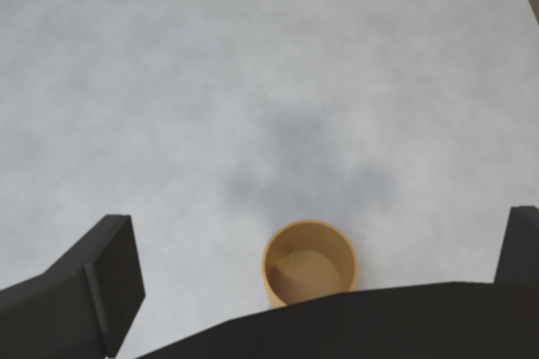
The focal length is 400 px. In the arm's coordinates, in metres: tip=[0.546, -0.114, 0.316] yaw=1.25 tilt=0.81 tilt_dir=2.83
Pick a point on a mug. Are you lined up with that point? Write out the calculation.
Mug: at (308, 263)
Going straight down, the gripper lands at: (294, 342)
Gap right in the image: about 0.019 m
Gap up in the image: about 0.085 m
Image right, in the arm's axes = (cos(yaw), sin(yaw)) = (cos(1.25), sin(1.25)) = (0.315, 0.949)
Image up, in the arm's axes = (-sin(yaw), cos(yaw)) = (-0.949, 0.315)
Move = gap right * image right + gap up * image up = 0.019 * (0.315, 0.949) + 0.085 * (-0.949, 0.315) = (-0.075, 0.045) m
New position = tip + move = (0.546, -0.114) + (-0.075, 0.045) = (0.471, -0.069) m
Length of the move = sqrt((-0.075)^2 + 0.045^2) = 0.087 m
Lined up (within 0.02 m)? 0.087 >= 0.02, so no
